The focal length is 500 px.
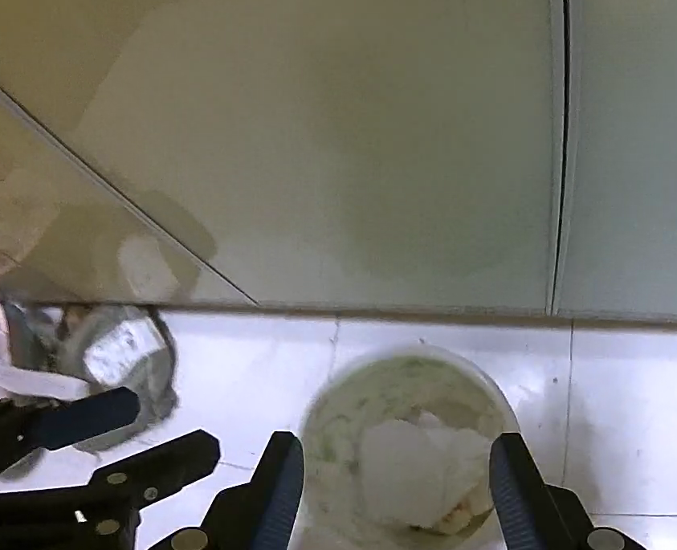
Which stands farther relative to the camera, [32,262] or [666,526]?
[32,262]

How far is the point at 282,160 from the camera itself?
0.864 feet

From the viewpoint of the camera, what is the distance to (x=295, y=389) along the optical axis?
60.2 cm

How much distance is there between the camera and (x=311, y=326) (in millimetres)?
628

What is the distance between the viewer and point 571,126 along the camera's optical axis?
0.192 meters

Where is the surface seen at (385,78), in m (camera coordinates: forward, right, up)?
(0.193, 0.018, 0.082)

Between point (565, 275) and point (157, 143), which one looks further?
point (565, 275)

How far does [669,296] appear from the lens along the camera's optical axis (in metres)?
0.317

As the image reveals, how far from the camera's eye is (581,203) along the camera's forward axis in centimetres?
24.3

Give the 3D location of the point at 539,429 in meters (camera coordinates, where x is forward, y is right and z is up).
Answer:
(0.474, 0.212, -0.162)

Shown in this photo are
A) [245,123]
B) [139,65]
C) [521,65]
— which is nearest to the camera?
[521,65]

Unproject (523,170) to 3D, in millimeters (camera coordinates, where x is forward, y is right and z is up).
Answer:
(230, 90, 54)

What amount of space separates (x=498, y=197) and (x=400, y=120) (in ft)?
0.252

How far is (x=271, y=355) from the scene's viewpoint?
0.634m

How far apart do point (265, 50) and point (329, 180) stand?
0.100 m

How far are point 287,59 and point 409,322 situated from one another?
1.332ft

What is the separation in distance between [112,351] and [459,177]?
583mm

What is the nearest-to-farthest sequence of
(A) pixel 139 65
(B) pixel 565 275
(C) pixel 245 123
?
(A) pixel 139 65 < (C) pixel 245 123 < (B) pixel 565 275

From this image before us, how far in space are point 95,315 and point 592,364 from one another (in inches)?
26.44

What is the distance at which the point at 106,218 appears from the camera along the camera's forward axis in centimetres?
37.0

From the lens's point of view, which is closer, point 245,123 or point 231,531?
point 231,531

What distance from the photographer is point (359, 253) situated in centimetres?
35.9

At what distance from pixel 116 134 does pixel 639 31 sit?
26.2cm
